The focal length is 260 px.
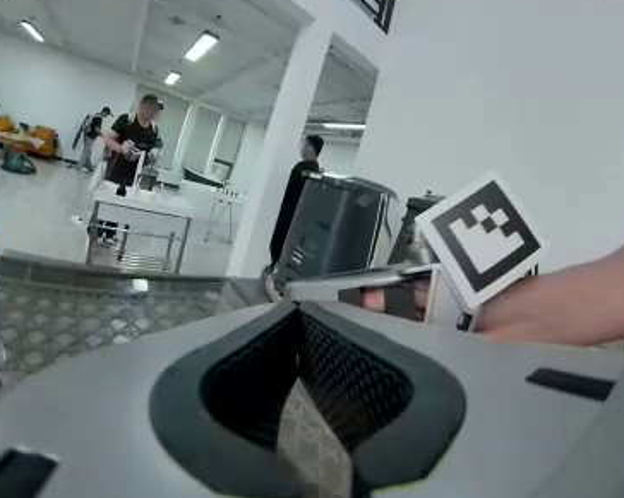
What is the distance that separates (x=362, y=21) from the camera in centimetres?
177.0

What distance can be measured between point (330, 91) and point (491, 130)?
2.691 m

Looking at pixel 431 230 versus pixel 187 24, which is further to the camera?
pixel 187 24

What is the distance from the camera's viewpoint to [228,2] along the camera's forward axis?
5.499 ft

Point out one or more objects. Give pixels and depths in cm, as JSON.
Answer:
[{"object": "plate", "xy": [335, 283], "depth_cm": 19.0}]

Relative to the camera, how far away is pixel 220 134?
4.700m

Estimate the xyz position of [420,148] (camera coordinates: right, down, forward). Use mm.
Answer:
(922, -800, 1958)

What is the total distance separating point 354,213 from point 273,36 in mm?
2311

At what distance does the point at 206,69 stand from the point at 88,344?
4.662 metres

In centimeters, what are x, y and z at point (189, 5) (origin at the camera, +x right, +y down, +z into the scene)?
(-130.2, -249.1, 175.7)

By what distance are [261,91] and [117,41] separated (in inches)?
104.62

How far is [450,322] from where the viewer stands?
15.4cm

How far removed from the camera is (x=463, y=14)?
1515 millimetres

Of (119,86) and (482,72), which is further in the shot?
(119,86)

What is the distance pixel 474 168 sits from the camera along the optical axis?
1689 millimetres

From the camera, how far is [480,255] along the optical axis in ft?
0.463

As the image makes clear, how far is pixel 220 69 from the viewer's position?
3365mm

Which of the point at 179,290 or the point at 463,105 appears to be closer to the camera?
the point at 179,290
